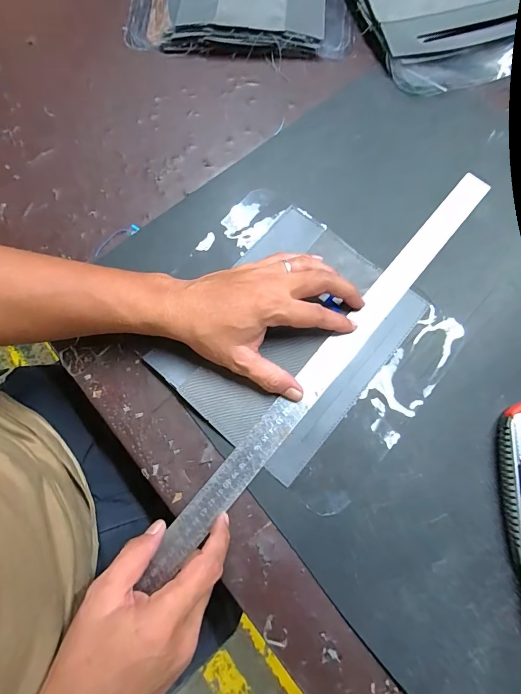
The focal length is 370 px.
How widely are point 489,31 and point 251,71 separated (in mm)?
282

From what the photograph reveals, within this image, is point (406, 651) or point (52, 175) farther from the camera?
point (52, 175)

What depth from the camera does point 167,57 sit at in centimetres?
45.4

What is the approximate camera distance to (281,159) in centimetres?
40.9

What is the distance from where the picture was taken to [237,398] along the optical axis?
1.109 feet

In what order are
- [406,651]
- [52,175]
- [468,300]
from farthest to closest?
[52,175]
[468,300]
[406,651]

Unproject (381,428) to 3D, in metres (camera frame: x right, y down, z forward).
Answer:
(0.107, 0.072, 0.332)

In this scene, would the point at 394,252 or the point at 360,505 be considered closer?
the point at 360,505

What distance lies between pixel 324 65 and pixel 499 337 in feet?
1.218

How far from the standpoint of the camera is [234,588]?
0.993ft

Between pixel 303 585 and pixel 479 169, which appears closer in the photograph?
pixel 303 585

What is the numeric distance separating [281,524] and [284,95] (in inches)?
18.14

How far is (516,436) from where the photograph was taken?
0.315 m

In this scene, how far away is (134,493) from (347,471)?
226 mm

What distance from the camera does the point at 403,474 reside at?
321mm

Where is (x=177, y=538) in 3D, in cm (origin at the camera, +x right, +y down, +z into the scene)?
(-6.9, 15.9, 31.1)

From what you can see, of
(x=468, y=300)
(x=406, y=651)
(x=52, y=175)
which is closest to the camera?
(x=406, y=651)

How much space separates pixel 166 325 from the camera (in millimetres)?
311

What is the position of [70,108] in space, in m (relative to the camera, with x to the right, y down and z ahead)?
(-0.225, -0.283, 0.443)

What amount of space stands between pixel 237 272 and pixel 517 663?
374 mm

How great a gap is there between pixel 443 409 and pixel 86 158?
455 mm

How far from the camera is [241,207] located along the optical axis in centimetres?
39.4

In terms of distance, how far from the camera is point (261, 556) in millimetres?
307
